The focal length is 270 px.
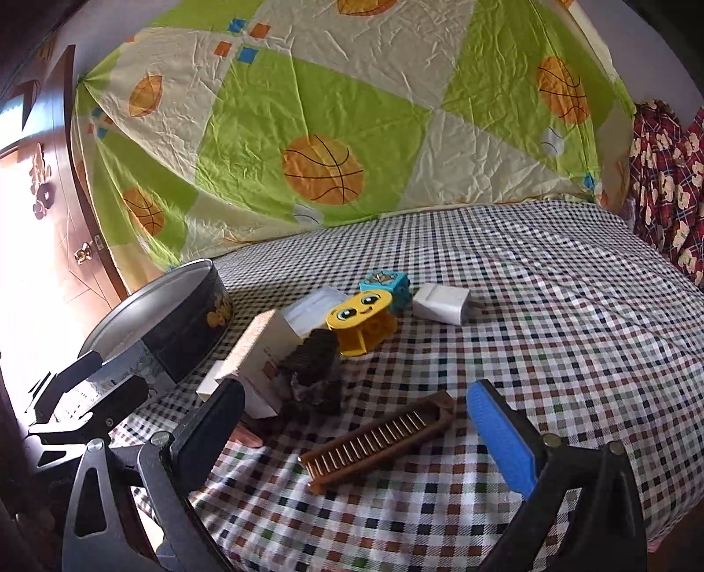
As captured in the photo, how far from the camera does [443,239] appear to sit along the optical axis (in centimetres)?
39.5

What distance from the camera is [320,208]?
53.9 cm

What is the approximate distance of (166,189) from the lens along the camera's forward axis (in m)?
0.519

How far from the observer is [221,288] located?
320 mm

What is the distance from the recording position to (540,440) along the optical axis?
0.062 m

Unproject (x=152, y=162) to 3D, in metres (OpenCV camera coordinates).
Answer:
(-0.521, -0.362, 0.479)

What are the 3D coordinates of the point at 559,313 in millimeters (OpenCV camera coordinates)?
(190, 10, 200)

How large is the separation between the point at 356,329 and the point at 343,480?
11.6cm

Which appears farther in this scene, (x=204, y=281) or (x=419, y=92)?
(x=419, y=92)

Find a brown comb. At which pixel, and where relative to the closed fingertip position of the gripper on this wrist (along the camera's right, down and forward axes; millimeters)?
(378, 440), offset (12, 43, 13)

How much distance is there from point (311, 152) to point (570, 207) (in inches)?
20.25

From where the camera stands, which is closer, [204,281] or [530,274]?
[530,274]

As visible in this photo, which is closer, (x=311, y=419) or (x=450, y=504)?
(x=450, y=504)

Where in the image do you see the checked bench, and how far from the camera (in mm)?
(550, 308), 209 mm

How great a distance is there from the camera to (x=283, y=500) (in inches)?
4.95

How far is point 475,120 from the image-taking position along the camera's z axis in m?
0.386

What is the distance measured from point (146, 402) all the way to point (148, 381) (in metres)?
0.030

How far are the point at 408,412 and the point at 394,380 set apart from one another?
4.1 cm

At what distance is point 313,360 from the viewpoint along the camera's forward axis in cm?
16.5
